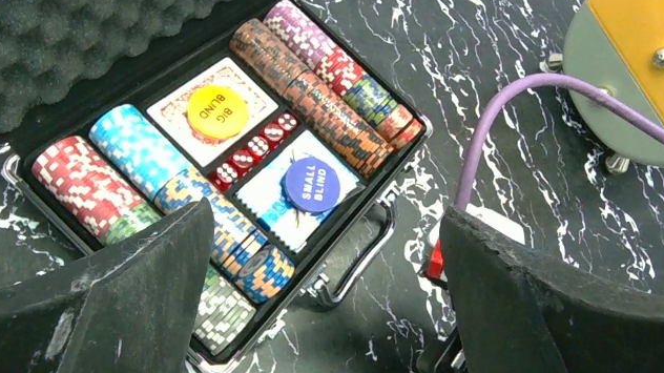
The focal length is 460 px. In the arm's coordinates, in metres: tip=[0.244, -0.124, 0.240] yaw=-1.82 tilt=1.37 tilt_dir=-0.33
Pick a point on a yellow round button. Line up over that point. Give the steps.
Yellow round button: pixel (215, 105)
Spot straight below the gripper: (225, 304)
Error right in the picture ≈ -0.023 m
Error up in the picture ≈ 0.157 m
Picture right, in the arm's axes = (cos(yaw), sin(yaw)) = (cos(-1.82), sin(-1.82)) = (-0.247, -0.969)
Picture up, in the arm's axes = (-sin(yaw), cos(yaw)) = (0.969, -0.247)
Move = error right × picture right + error up × picture up = -0.023 × (-0.247, -0.969) + 0.157 × (0.969, -0.247) = (0.158, -0.016) m
Goal = tip + move = (0.244, -0.124) + (0.158, -0.016) = (0.402, -0.140) m
Length of the move = √(0.158² + (-0.016)²) = 0.159 m
Already lined up (within 0.02 m)? 0.159 ≥ 0.02, so no
